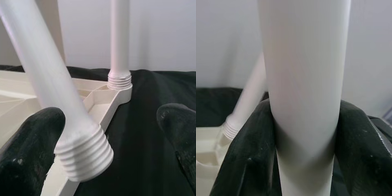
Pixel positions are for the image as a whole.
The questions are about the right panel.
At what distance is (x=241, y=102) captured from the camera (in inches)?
12.52

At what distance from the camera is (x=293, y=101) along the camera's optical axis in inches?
2.48

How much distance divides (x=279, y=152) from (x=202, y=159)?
259 millimetres

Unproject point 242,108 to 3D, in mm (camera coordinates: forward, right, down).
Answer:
(320, -100, 21)

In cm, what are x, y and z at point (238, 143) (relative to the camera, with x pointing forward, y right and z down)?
(6.0, -2.0, 1.7)

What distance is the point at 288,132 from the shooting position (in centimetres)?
7.0

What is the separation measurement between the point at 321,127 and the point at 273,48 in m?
0.04

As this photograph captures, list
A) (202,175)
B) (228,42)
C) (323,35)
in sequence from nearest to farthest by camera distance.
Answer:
1. (323,35)
2. (202,175)
3. (228,42)

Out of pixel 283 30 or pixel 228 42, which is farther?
pixel 228 42

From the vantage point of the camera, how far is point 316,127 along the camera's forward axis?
0.219ft

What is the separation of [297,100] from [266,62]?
20 millimetres

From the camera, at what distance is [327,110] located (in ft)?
0.21

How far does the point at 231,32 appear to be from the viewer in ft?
1.49

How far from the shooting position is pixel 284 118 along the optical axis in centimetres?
6.8

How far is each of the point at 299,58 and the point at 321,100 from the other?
0.02 metres

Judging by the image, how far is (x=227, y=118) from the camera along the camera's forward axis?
1.113 feet

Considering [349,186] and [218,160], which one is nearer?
[349,186]

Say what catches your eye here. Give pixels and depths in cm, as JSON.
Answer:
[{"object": "tube", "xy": [304, 81], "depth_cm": 6.0}]
